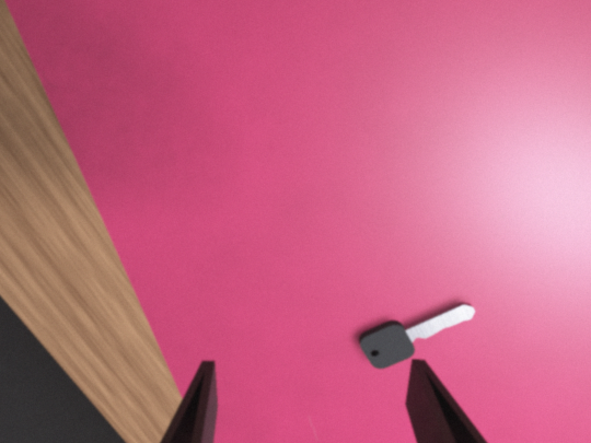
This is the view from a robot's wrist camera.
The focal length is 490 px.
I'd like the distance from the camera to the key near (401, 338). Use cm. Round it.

Approximately 22 cm.

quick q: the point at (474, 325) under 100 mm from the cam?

No.

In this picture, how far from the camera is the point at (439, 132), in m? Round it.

Approximately 0.18 m.

